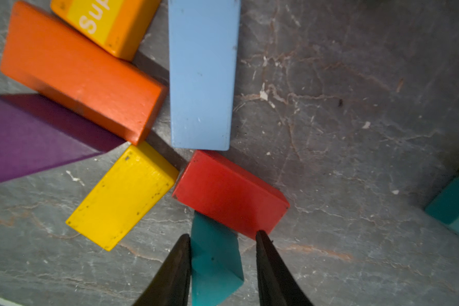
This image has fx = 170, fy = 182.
jaws-to-purple prism at x=32, y=137 translation:
74mm left, 62mm up, 1mm back
jaw tips to the yellow bar at x=123, y=195 forward along the gripper's pointing direction:
9mm
end effector to the red bar at x=228, y=193 axial:
11mm
the teal prism at x=214, y=262 from gripper fingertips:
13mm
the yellow bar at x=123, y=195 side relative to gripper (left/right):
left
required lateral move for the orange bar at x=81, y=80:
left
